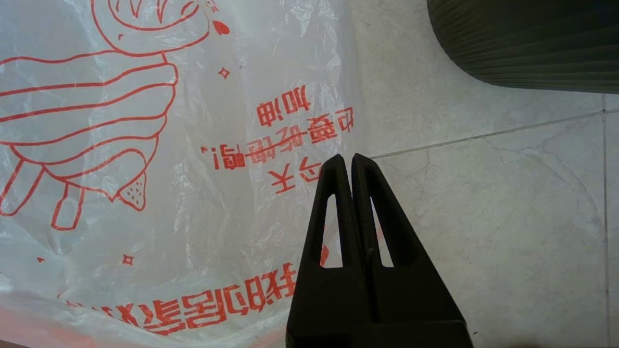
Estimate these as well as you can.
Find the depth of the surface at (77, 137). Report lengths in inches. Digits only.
10.5
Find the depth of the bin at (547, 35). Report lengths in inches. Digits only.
7.1
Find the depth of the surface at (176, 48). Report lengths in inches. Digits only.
10.5
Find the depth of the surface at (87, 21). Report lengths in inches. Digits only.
11.2
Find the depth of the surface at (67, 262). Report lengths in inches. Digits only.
10.1
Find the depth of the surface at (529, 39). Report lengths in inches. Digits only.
7.8
